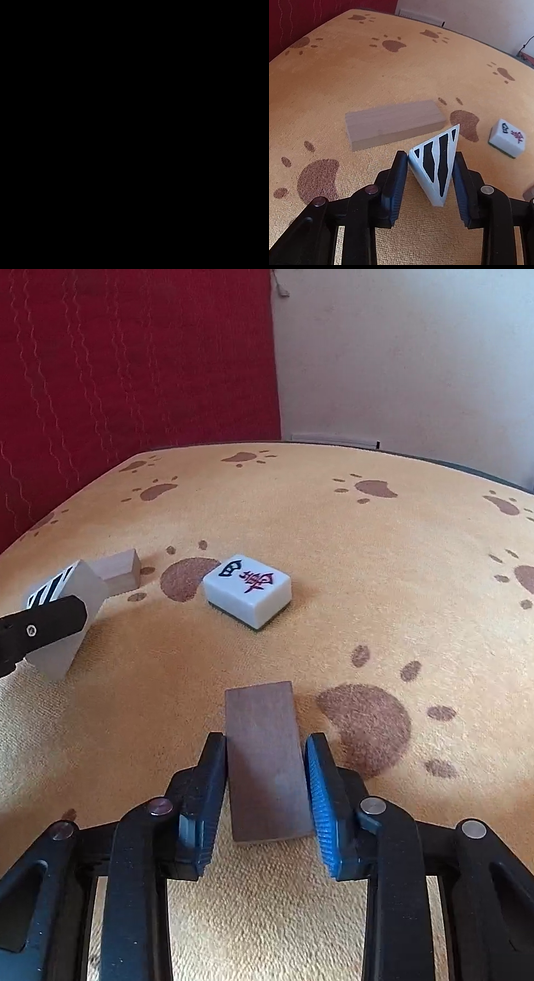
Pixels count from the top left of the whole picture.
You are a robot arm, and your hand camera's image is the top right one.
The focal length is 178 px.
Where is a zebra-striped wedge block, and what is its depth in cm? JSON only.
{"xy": [437, 162], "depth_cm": 10.6}
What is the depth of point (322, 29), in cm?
25.4
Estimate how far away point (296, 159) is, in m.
0.107
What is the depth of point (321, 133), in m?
0.131
